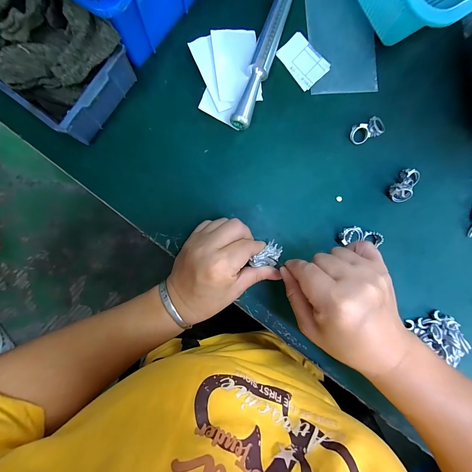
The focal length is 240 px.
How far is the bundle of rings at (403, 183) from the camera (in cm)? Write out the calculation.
Edges: (416, 169), (393, 201)
Actual size ≈ 4.7 cm
Size in the image = √((416 − 393)² + (201 − 169)²) = 39 px
Depth = focal length × actual size ÷ size in the image = 240 × 4.7 ÷ 39 = 28.9 cm
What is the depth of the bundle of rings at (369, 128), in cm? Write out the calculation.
Edges: (349, 138), (382, 122)
Actual size ≈ 4.3 cm
Size in the image = √((382 − 349)² + (138 − 122)²) = 37 px
Depth = focal length × actual size ÷ size in the image = 240 × 4.3 ÷ 37 = 27.9 cm
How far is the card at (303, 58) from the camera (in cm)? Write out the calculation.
Edges: (285, 43), (319, 80)
Actual size ≈ 5.6 cm
Size in the image = √((319 − 285)² + (80 − 43)²) = 50 px
Depth = focal length × actual size ÷ size in the image = 240 × 5.6 ÷ 50 = 26.9 cm
